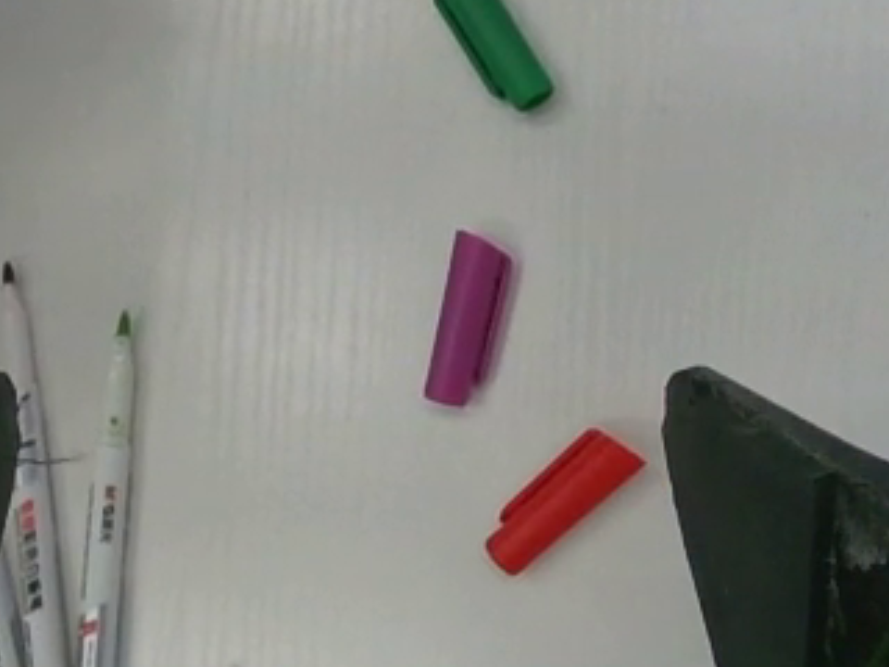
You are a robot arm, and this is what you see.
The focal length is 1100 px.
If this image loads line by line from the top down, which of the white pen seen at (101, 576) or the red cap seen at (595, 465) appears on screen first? The red cap
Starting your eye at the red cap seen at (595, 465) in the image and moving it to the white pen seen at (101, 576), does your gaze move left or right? Left
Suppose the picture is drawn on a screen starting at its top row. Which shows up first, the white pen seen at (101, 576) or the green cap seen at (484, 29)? The green cap
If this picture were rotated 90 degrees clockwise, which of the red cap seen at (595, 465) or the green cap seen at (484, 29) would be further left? The red cap
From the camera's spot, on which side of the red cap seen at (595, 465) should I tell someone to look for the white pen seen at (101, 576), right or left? Left
